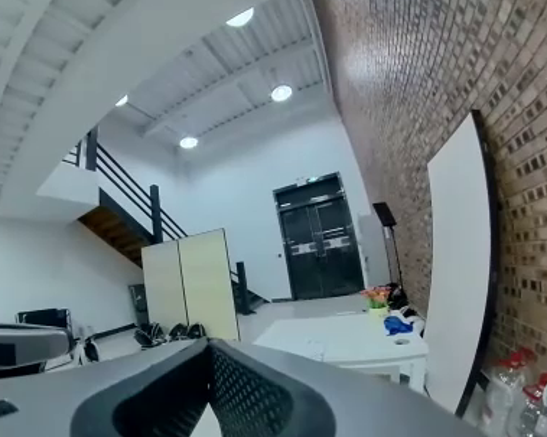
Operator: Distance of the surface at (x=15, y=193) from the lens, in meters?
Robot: I'd estimate 1.603 m.
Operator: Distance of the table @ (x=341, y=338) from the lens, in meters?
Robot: I'd estimate 1.010 m.
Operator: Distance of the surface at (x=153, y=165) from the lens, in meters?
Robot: I'd estimate 5.986 m.
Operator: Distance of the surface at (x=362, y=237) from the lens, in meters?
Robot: I'd estimate 4.929 m.
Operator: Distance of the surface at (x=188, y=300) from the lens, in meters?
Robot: I'd estimate 3.210 m.
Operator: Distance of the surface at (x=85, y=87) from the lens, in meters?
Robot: I'd estimate 1.038 m.
